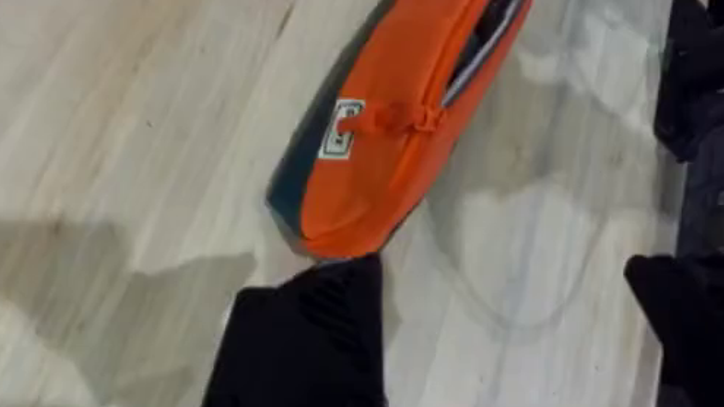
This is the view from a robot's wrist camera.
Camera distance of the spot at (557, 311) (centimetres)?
Roughly 42.8 cm.

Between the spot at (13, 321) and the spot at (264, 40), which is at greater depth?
The spot at (264, 40).

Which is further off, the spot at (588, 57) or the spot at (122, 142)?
The spot at (588, 57).

